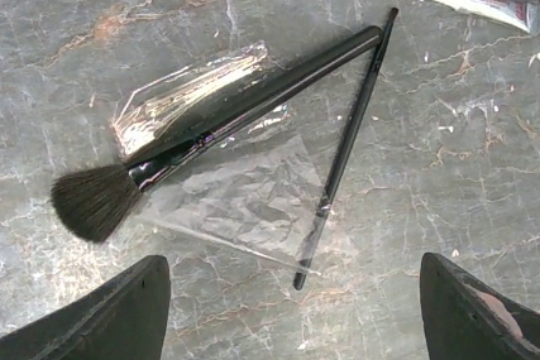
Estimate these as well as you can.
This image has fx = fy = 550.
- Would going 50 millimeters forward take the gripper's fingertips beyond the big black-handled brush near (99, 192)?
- No.
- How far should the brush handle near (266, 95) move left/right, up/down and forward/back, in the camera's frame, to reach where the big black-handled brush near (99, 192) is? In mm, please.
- Left by 80 millimeters, then down by 51 millimeters, then back by 19 millimeters.
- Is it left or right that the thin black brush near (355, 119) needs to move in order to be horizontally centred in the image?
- Left.
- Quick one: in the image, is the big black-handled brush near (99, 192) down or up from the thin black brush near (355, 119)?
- Down.
